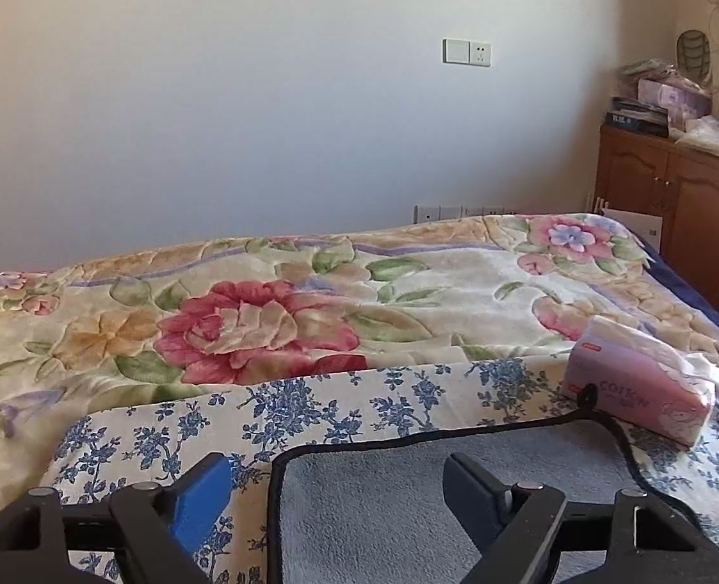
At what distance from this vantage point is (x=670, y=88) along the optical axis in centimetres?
128.2

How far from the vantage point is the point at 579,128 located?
5.220 feet

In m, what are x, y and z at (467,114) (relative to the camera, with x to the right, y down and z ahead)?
(0.365, -0.611, 1.521)

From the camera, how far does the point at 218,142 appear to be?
1420 mm

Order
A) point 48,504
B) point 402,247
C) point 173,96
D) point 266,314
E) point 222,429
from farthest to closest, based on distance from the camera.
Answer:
point 173,96, point 402,247, point 266,314, point 222,429, point 48,504

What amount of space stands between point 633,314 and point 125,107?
4.806ft

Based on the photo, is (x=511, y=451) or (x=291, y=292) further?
(x=291, y=292)

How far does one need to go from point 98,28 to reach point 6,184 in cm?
61.6

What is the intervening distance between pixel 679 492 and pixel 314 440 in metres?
0.319

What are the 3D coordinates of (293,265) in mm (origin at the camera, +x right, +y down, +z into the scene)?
(-104, -43, 752)

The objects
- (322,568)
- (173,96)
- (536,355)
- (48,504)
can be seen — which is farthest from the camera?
(173,96)

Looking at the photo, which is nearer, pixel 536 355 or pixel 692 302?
pixel 536 355

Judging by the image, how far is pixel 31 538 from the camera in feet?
0.231

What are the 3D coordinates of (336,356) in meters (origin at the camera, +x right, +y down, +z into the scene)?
(-0.025, 0.069, 0.513)

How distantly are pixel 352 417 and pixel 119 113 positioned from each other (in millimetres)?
1359

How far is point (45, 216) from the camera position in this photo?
1.378 meters

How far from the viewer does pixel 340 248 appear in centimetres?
80.6

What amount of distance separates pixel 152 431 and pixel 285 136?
1237 millimetres

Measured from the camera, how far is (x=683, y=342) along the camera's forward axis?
0.562 meters

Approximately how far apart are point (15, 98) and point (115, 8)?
0.444 metres

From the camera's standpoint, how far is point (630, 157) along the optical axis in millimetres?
1466

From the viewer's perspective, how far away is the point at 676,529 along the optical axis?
0.232ft

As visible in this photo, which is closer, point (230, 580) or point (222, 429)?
point (230, 580)
